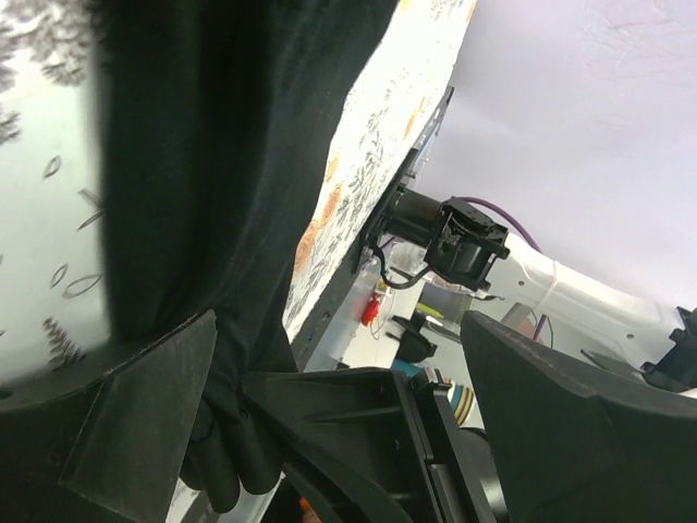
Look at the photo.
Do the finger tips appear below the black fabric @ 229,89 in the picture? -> yes
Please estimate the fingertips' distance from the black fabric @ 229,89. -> 80 mm
